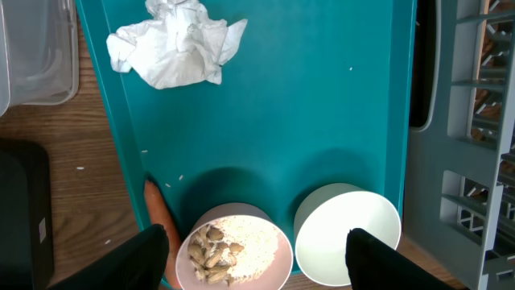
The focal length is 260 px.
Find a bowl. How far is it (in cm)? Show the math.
Pixel: (340, 208)
Endpoints: (298, 263), (383, 197)
Apparent span = √((383 − 298)² + (263 − 197)²) = 108 px
Actual span ≈ 11.5 cm
Distance = focal length × actual span ÷ apparent span = 260 × 11.5 ÷ 108 = 27.7 cm
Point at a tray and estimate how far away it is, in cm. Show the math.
Pixel: (249, 140)
Endpoints: (109, 122), (407, 122)
Apparent span = 407 − 109 = 298 px
Actual span ≈ 30.5 cm
Distance = focal length × actual span ÷ apparent span = 260 × 30.5 ÷ 298 = 26.6 cm
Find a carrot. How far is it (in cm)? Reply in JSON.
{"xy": [156, 205], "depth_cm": 26.9}
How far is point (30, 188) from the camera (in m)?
0.23
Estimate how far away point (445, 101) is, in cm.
24.8
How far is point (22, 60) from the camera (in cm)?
19.5
